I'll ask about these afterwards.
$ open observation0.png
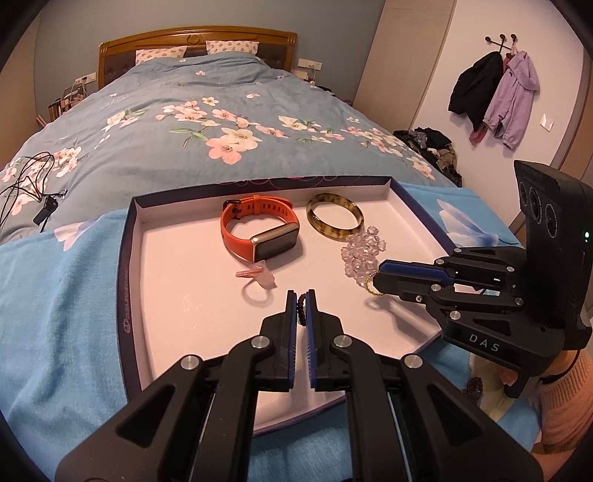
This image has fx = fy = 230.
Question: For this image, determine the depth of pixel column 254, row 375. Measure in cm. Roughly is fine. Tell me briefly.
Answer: Somewhere near 7 cm.

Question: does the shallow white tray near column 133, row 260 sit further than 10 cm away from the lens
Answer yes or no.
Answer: yes

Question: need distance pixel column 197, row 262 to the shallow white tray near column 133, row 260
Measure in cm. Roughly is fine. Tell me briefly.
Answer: About 5 cm, straight-line.

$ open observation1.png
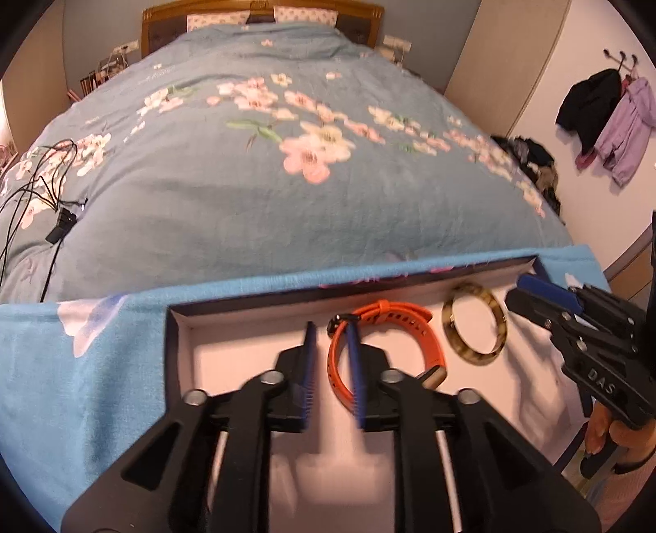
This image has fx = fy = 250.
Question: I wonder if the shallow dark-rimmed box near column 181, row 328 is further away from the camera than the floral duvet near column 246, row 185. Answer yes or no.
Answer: no

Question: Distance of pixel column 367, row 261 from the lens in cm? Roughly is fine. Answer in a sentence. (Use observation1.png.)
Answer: The camera is 30 cm from pixel column 367, row 261.

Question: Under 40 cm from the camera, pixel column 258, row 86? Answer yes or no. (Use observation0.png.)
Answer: no

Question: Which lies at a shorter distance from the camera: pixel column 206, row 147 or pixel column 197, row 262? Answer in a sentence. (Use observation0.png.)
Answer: Pixel column 197, row 262 is nearer.

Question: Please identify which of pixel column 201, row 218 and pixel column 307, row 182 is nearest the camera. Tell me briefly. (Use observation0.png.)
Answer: Should be pixel column 201, row 218.

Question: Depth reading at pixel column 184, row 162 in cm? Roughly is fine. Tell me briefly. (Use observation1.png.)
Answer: Around 26 cm.

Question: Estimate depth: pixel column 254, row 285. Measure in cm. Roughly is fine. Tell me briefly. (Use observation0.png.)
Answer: Roughly 16 cm from the viewpoint.

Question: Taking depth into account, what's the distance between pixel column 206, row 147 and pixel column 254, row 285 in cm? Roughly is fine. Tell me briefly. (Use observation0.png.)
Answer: 33 cm or so.

